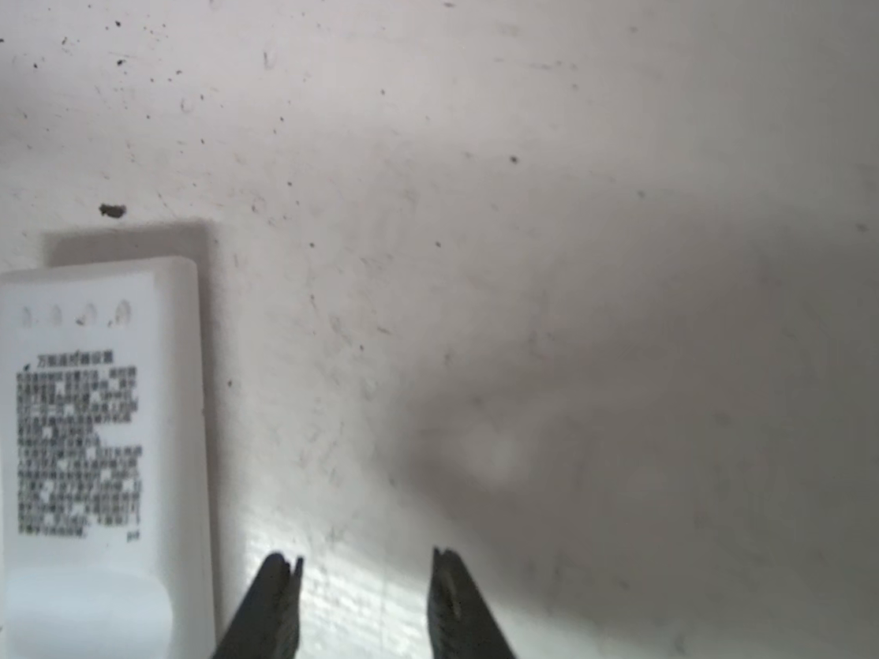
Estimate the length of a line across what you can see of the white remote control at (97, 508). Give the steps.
True size ≈ 4.7 cm
Edge pixels: (4, 512), (207, 505)
Size in pixels = √((207 - 4)² + (512 - 505)²) = 203 px
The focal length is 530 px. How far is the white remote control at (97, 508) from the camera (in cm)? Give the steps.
Distance from the camera = focal length × true size / size in pixels = 530 × 4.7 / 203 = 12.3 cm
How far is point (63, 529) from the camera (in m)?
0.119
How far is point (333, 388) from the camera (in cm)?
12.5
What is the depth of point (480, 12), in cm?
11.9
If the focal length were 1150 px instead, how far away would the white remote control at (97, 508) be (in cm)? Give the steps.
Distance from the camera = focal length × true size / size in pixels = 1150 × 4.7 / 203 = 26.6 cm
